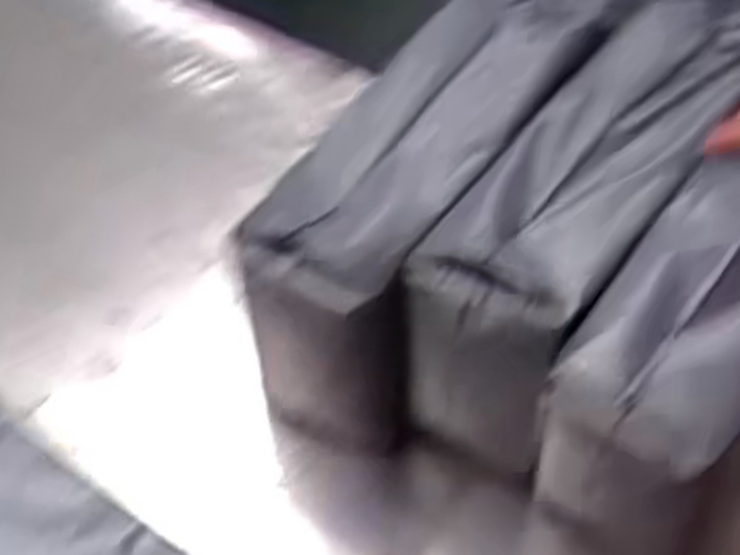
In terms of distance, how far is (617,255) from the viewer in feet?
1.871

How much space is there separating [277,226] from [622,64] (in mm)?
260

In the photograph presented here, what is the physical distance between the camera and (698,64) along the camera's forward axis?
0.682 m

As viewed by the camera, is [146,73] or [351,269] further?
[146,73]

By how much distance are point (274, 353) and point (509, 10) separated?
26.3 centimetres

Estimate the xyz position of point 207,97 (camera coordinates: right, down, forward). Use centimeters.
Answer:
(-13.4, -14.9, 92.7)

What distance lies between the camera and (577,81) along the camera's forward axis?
2.227 feet

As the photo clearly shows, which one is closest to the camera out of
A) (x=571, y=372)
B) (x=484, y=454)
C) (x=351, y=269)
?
(x=571, y=372)

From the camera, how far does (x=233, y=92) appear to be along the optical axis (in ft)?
2.967

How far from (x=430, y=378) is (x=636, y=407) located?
0.132 metres

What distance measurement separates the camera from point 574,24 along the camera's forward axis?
71.8cm

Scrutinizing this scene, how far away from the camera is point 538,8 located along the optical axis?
2.333 feet

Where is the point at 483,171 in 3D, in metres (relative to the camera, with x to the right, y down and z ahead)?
(0.062, -0.058, 0.615)

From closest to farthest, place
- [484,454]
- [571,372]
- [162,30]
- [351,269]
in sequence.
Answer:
[571,372] → [351,269] → [484,454] → [162,30]

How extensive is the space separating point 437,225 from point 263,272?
0.092 metres

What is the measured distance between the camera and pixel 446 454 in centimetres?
63.7

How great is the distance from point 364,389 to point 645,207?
0.178m

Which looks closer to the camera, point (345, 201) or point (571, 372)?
point (571, 372)

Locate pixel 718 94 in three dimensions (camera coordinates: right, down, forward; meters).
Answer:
(0.208, -0.109, 0.667)

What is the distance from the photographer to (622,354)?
20.05 inches

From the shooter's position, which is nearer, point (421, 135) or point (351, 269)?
point (351, 269)

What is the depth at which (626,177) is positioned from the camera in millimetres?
606
